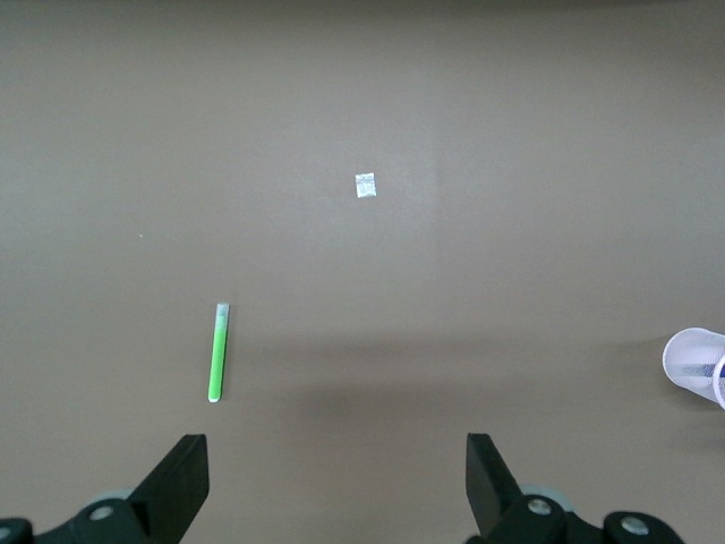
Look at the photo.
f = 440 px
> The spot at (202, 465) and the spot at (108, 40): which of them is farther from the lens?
the spot at (108, 40)
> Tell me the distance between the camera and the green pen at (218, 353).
about 58.1 cm
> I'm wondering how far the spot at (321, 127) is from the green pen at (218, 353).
about 32.5 cm
